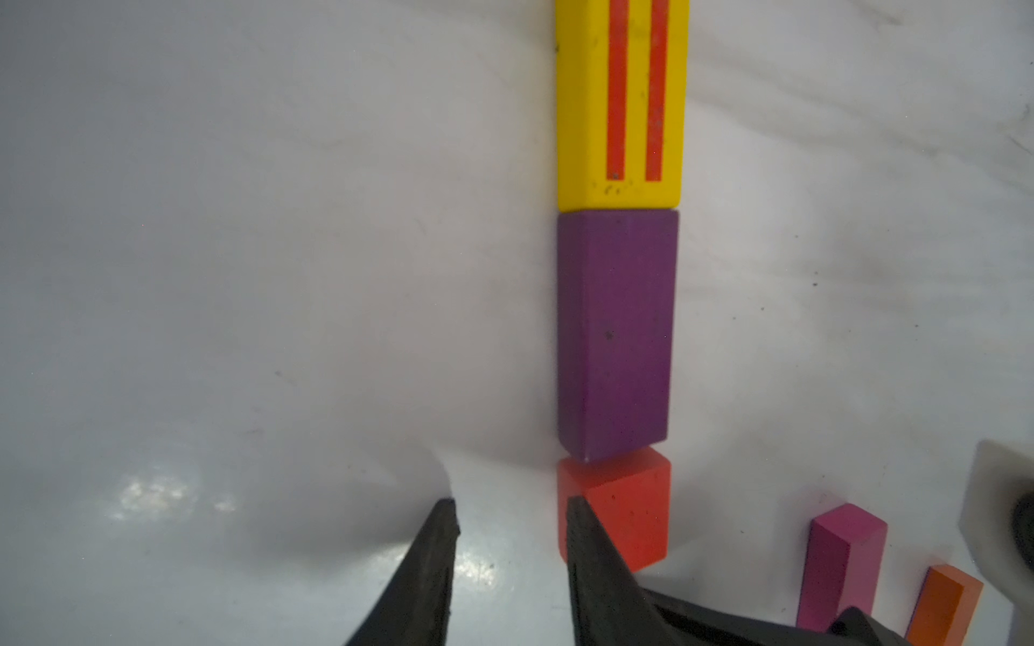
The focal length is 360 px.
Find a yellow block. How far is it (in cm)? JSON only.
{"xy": [622, 41], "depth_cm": 7.7}
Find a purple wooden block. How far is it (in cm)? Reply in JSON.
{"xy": [615, 247], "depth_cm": 8.5}
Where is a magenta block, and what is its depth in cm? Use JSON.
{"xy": [849, 532], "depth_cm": 15.6}
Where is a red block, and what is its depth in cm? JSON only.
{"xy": [622, 485], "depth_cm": 9.5}
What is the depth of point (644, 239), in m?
0.087
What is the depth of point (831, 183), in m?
0.129
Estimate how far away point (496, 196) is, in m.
0.087
